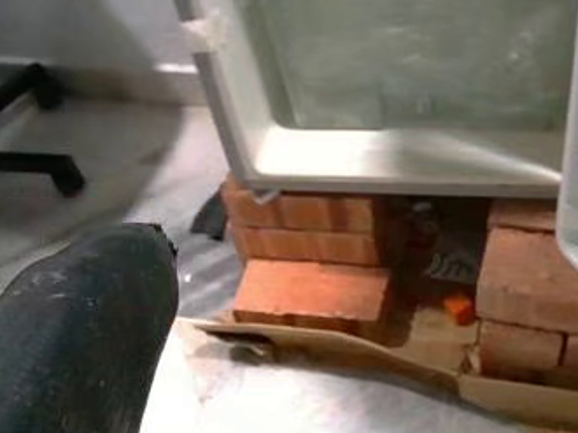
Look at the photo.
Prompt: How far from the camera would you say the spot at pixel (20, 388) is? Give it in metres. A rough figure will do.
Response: roughly 0.06 meters

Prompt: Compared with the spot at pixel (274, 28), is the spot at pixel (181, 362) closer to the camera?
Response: no

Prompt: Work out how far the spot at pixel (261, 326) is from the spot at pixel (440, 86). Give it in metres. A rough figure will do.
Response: roughly 0.38 meters

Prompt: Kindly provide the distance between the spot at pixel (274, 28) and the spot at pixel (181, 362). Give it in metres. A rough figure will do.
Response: roughly 0.47 meters

